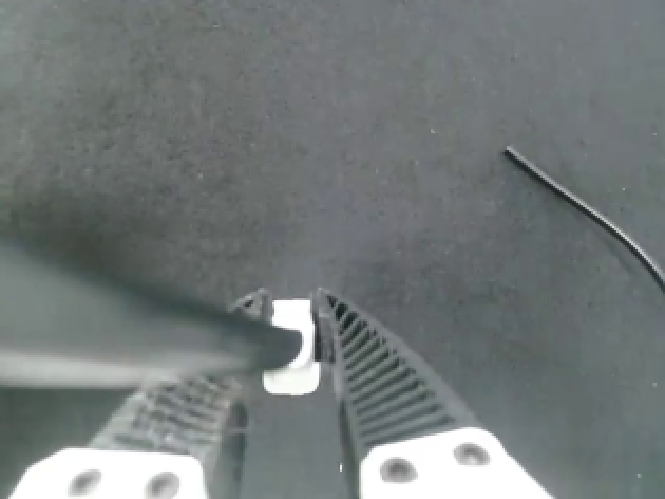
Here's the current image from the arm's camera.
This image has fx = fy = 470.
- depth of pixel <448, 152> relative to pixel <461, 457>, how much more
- 135 millimetres
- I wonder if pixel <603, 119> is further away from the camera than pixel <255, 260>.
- Yes
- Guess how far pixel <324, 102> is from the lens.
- 211 millimetres
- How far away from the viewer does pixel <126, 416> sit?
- 84 millimetres
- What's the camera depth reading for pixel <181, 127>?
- 200 millimetres
